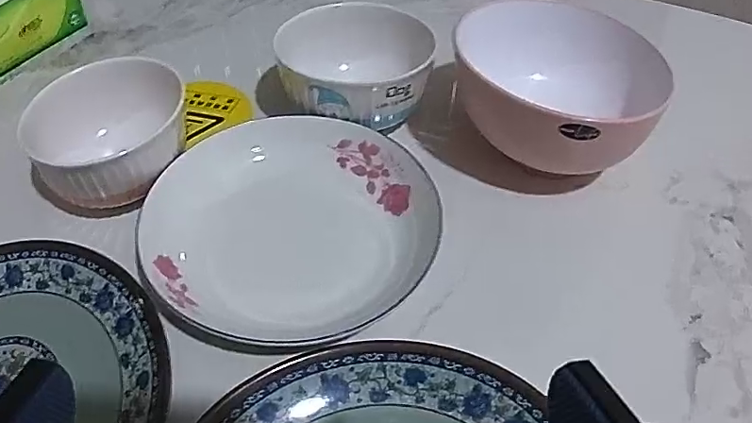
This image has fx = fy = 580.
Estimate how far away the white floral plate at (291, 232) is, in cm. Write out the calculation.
True span ≈ 17.2 cm
Opposite edges: (136, 251), (445, 213)
Span in pixels = √((445 - 136)² + (251 - 213)²) = 311 px
Depth = focal length · true span / span in pixels = 580 · 17.2 / 311 = 32.1 cm
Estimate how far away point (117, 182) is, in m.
0.331
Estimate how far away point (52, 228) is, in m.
0.361
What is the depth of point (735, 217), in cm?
33.4
